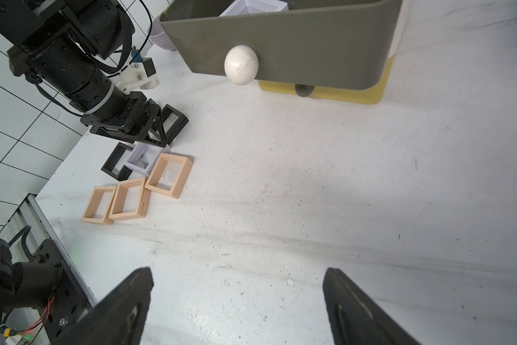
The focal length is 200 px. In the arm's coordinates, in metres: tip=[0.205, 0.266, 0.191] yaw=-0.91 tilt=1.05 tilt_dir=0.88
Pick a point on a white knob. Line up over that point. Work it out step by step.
White knob: pixel (242, 62)
Spot straight below the gripper: (292, 289)
Error right in the image ≈ 0.005 m (as if seen from straight overhead; perspective puts the point's pixel left of the landing spot)
Error up in the image ≈ 0.140 m
Image right, in the arm's axes = (cos(yaw), sin(yaw)) = (cos(-0.91), sin(-0.91)) = (0.614, -0.790)
Image up, in the arm's axes = (-sin(yaw), cos(yaw)) = (0.790, 0.614)
Move = error right · image right + error up · image up = 0.005 · (0.614, -0.790) + 0.140 · (0.790, 0.614) = (0.114, 0.082) m
New position = tip + move = (0.205, 0.266) + (0.114, 0.082) = (0.319, 0.348) m
Length of the move = √(0.114² + 0.082²) = 0.140 m
Lined up already (within 0.02 m)? 0.140 ≥ 0.02, so no
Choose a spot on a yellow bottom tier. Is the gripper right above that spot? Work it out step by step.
Yellow bottom tier: pixel (369, 96)
Spot straight below the gripper: (292, 289)
Error right in the image ≈ 0.139 m
Error up in the image ≈ 0.221 m
Image right, in the arm's axes = (cos(yaw), sin(yaw)) = (cos(-0.91), sin(-0.91)) = (0.614, -0.790)
Image up, in the arm's axes = (-sin(yaw), cos(yaw)) = (0.790, 0.614)
Move = error right · image right + error up · image up = 0.139 · (0.614, -0.790) + 0.221 · (0.790, 0.614) = (0.260, 0.026) m
New position = tip + move = (0.205, 0.266) + (0.260, 0.026) = (0.465, 0.292) m
Length of the move = √(0.260² + 0.026²) = 0.261 m
Lined up (within 0.02 m)? 0.261 ≥ 0.02, so no
